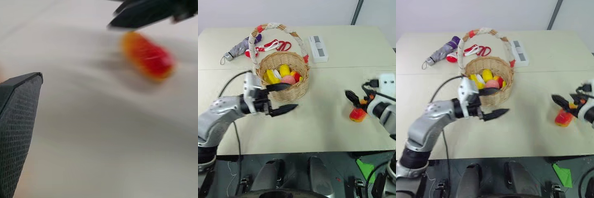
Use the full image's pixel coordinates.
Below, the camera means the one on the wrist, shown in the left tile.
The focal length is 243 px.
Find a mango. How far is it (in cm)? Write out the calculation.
Pixel: (148, 56)
Opposite edges: (137, 70), (154, 42)
Apparent size = sqrt((154 - 137)^2 + (70 - 42)^2) = 33 px
Physical size ≈ 4.7 cm
Distance = focal length * physical size / apparent size = 243 * 4.7 / 33 = 34.6 cm
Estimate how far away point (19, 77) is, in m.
0.091
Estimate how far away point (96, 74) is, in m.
0.336
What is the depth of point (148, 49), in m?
0.336
